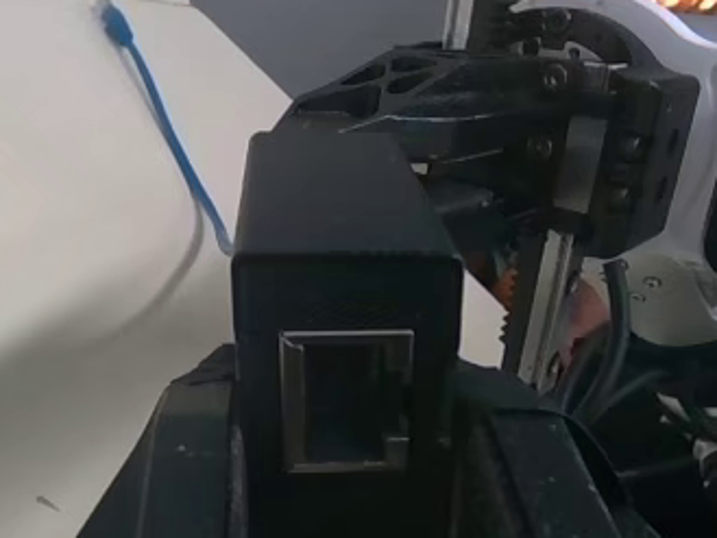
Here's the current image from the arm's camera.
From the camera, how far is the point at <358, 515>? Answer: It's roughly 81mm from the lens.
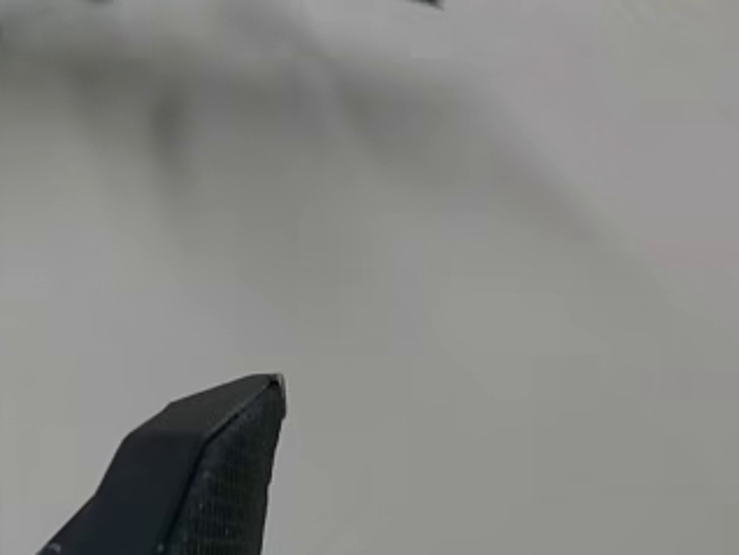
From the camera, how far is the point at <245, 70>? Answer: It's roughly 327mm from the lens.
